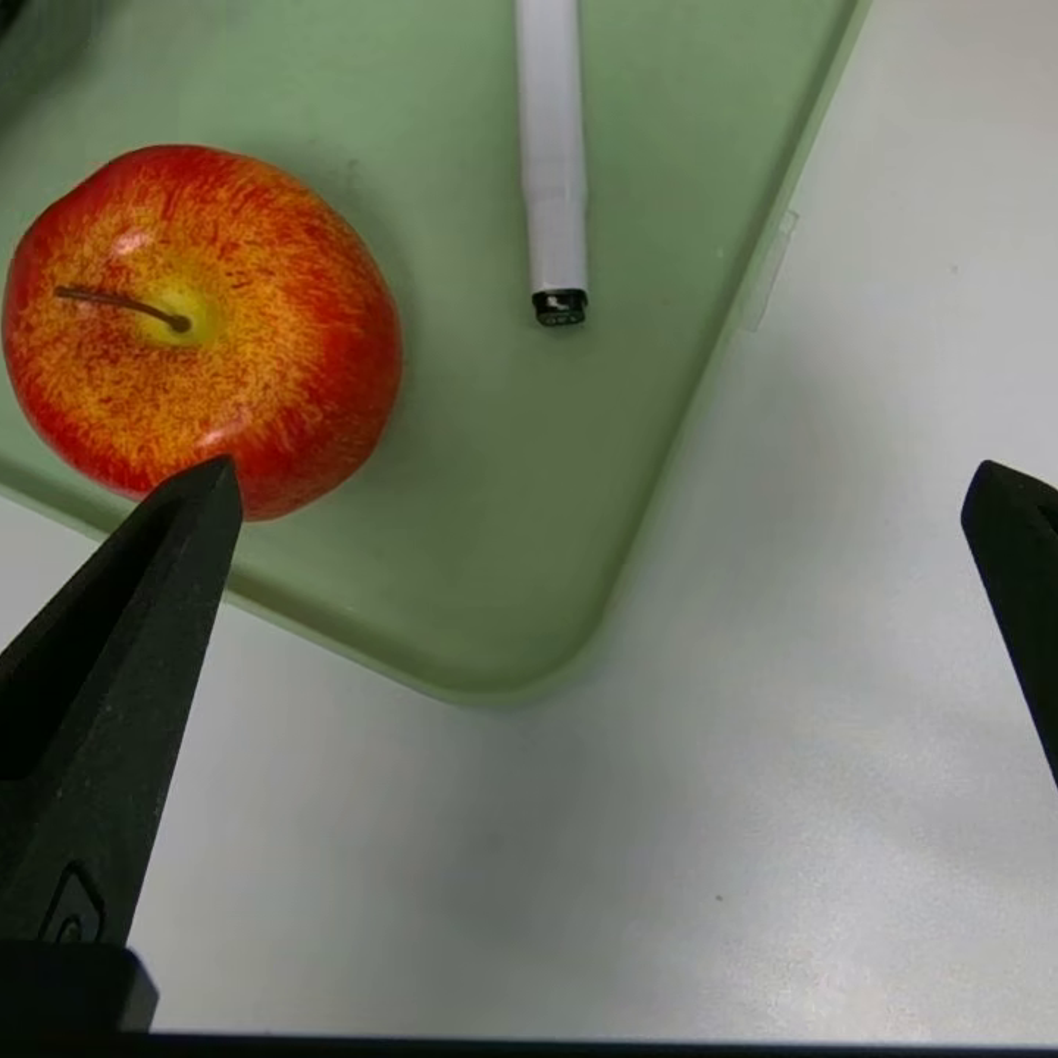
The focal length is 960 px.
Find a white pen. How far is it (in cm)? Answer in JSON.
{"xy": [544, 68], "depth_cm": 22.7}
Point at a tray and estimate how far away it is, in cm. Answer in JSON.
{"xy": [445, 567], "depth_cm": 23.9}
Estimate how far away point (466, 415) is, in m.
0.240
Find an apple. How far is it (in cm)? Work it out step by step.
Location: (197, 325)
Edges: (5, 290), (400, 366)
Span in the image = sqrt((400 - 5)**2 + (366 - 290)**2) = 402 px
True span ~ 7.9 cm
Distance = focal length * true span / span in the image = 960 * 7.9 / 402 = 18.9 cm
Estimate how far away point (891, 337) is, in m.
0.225
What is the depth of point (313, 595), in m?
0.244
